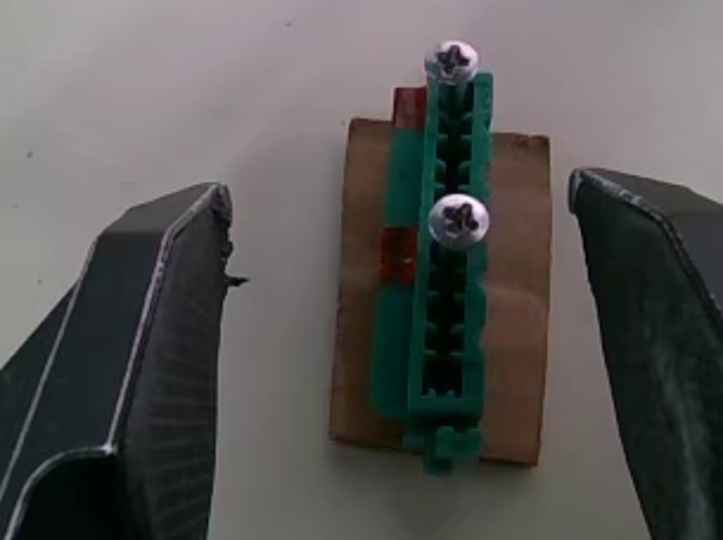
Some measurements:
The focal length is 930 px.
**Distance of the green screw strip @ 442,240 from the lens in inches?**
roughly 4.1 inches

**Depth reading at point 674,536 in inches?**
roughly 3.0 inches

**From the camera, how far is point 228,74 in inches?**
roughly 5.2 inches

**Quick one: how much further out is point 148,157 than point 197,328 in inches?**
roughly 1.8 inches

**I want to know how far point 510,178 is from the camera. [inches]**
roughly 4.7 inches

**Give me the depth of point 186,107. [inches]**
roughly 5.1 inches

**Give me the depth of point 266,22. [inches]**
roughly 5.3 inches

